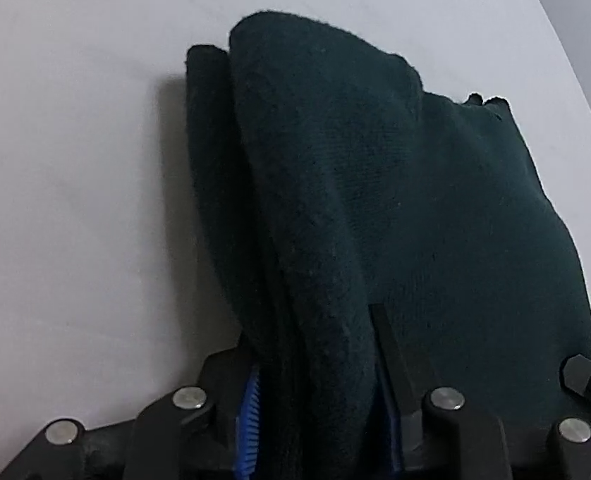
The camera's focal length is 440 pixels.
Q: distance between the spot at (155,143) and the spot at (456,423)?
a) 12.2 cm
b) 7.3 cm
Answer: a) 12.2 cm
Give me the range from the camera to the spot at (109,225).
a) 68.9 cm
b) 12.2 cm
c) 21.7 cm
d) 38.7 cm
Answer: b) 12.2 cm
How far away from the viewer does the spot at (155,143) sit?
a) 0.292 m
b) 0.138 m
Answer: b) 0.138 m
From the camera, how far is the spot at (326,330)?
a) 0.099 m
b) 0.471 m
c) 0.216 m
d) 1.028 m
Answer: a) 0.099 m
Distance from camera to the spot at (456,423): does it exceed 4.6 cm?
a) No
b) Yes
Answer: b) Yes
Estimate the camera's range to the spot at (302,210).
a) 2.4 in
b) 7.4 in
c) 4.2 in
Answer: c) 4.2 in
